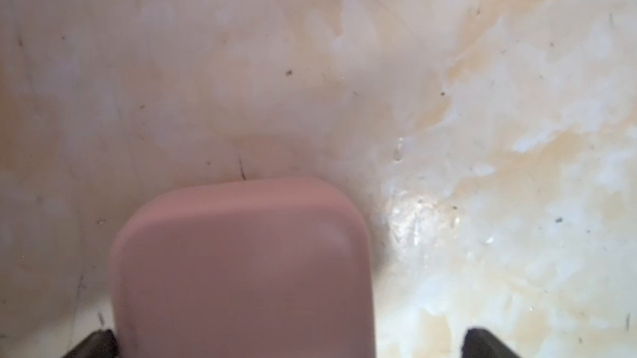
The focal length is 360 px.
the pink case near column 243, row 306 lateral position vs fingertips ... 1.1 centimeters to the left
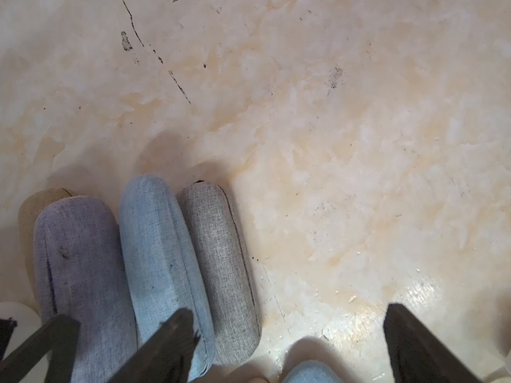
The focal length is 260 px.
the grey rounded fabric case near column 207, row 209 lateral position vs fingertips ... 7.6 centimeters to the left
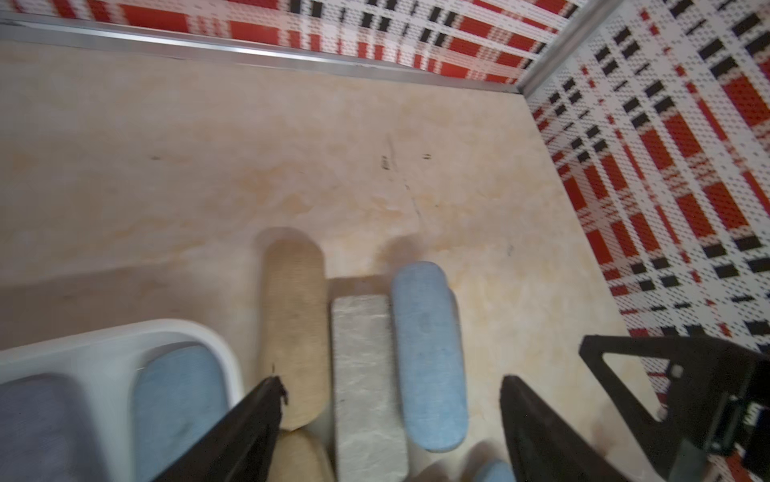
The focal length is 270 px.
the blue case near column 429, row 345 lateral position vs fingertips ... 3.9 centimeters to the right
